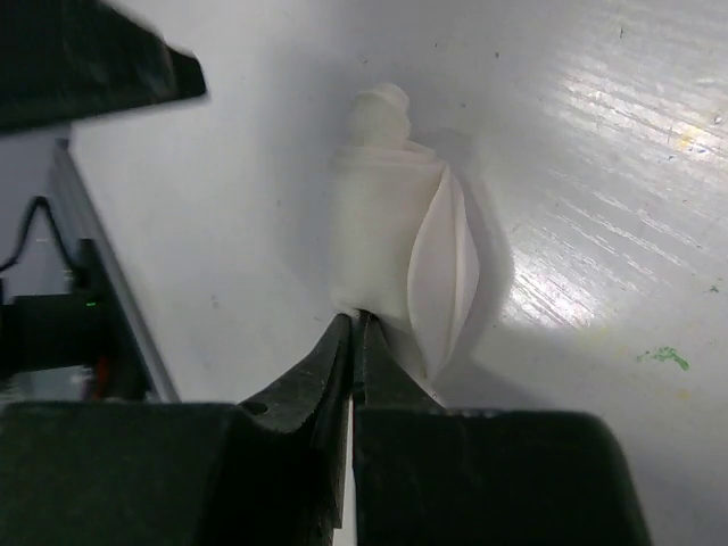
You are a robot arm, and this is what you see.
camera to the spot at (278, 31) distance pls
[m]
0.219

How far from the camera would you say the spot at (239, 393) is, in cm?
24.6

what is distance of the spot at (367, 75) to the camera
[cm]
17.4

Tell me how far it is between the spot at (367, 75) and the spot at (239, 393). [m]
0.176

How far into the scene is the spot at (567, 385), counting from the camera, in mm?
120

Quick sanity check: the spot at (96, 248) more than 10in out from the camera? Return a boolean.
true

